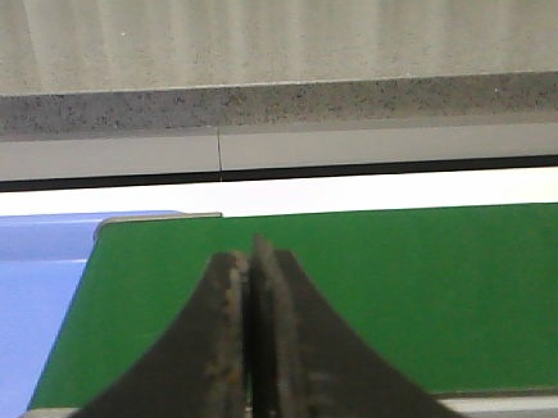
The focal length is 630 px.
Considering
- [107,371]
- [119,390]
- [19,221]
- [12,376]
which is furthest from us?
[19,221]

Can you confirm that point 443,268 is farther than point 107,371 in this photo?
Yes

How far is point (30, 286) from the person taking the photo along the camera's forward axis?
44.4cm

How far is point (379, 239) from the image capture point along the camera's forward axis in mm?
365

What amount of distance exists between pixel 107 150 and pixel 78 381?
0.32 metres

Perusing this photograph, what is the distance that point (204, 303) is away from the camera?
0.09 metres

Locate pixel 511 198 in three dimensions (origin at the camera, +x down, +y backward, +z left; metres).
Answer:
(-0.010, -0.539, -0.192)

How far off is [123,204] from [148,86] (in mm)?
105

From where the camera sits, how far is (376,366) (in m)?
0.08

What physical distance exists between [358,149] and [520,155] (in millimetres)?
148

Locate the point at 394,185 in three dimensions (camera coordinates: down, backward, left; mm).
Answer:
(-21, -563, -101)

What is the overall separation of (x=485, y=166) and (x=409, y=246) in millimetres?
270

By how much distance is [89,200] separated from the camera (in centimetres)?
55.7

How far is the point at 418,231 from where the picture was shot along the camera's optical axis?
0.37m

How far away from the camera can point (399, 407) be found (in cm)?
6.7

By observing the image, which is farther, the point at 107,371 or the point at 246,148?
the point at 246,148

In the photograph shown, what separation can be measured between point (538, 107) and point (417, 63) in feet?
0.36

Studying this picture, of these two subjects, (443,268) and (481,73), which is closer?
(443,268)

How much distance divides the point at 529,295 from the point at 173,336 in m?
0.27

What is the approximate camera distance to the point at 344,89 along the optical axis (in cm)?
54.1

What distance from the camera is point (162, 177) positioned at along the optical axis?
0.58 m

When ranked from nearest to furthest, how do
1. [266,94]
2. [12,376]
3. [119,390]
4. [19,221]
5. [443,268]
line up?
[119,390]
[443,268]
[12,376]
[19,221]
[266,94]

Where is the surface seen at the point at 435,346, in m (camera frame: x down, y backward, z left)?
(0.060, -0.291, -0.069)
